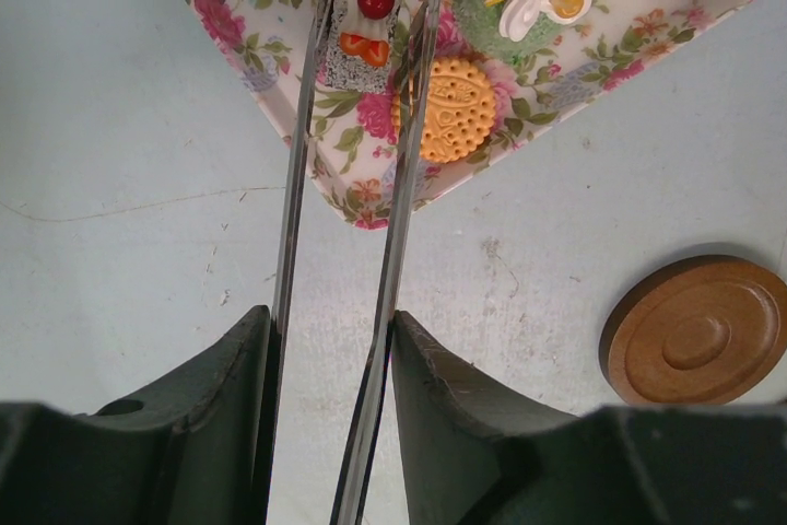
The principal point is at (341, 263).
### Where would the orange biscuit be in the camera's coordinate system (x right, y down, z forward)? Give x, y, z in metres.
0.056, -0.077, 0.216

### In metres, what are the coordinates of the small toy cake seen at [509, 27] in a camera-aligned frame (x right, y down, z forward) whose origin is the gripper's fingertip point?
0.069, -0.111, 0.036

